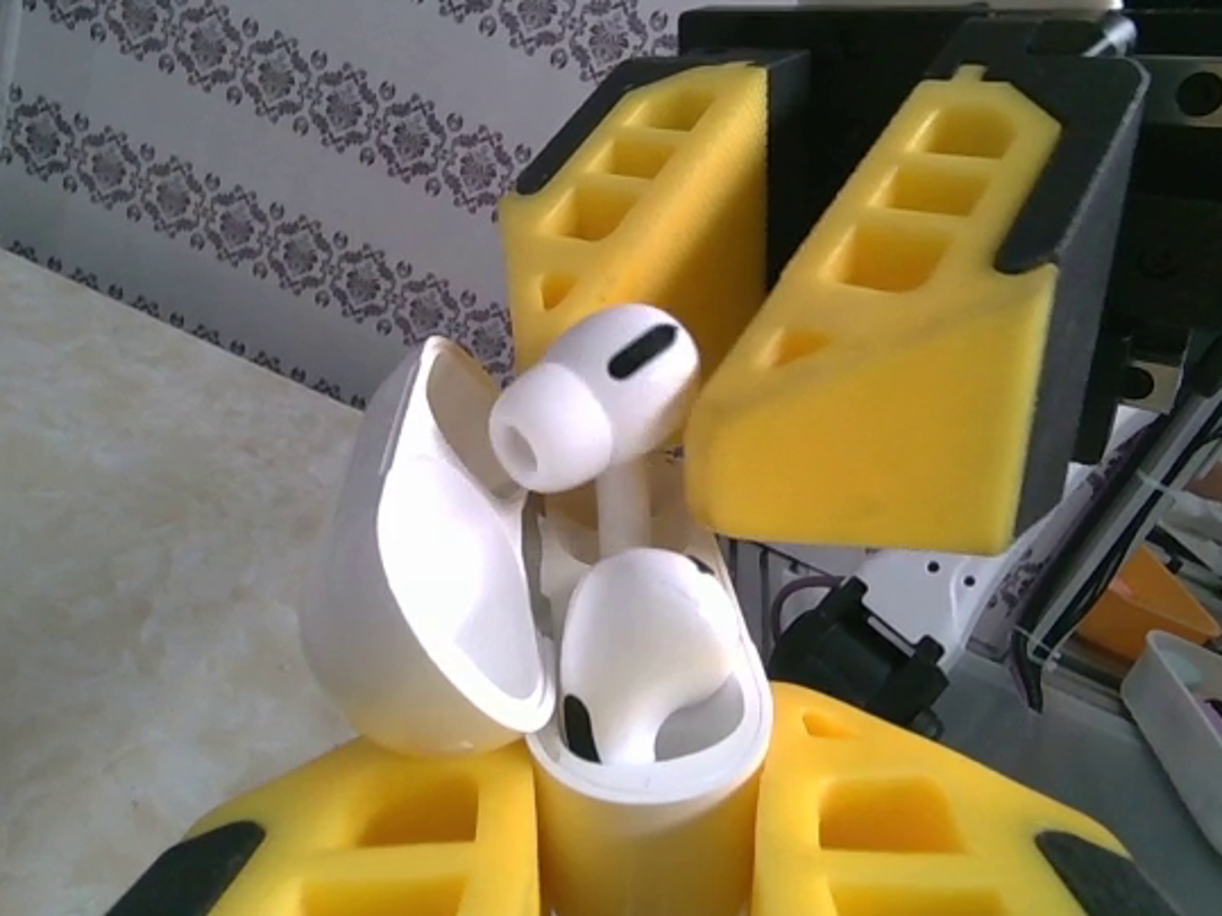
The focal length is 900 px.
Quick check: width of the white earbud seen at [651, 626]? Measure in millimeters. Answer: Around 15 millimeters, I'd say.
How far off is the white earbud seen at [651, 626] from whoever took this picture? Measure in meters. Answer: 0.07 meters or so.
